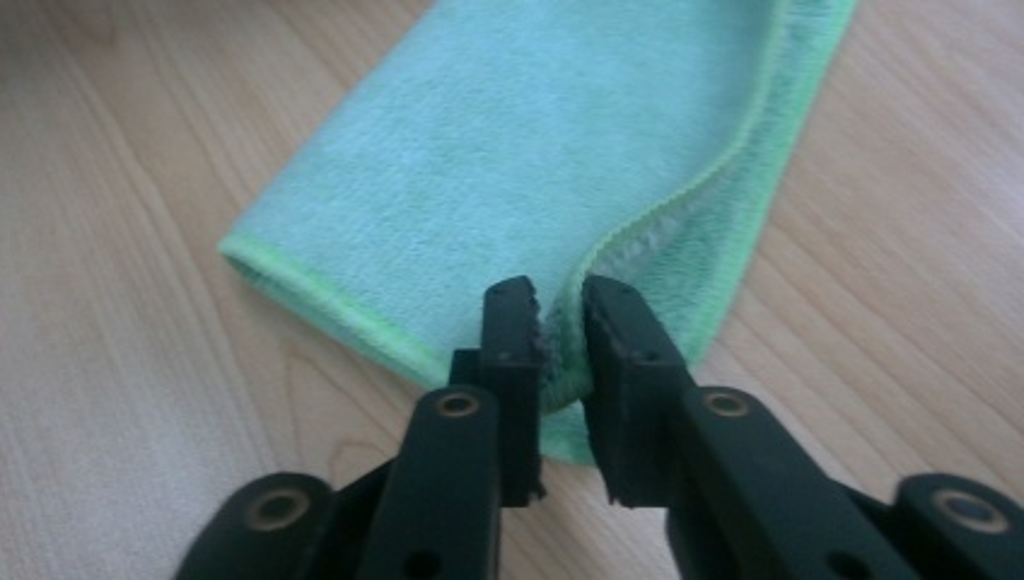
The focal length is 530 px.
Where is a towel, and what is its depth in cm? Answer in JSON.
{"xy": [556, 146], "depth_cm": 16.1}
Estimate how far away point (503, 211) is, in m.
0.147
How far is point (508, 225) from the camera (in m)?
0.144
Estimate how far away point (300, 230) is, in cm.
13.3
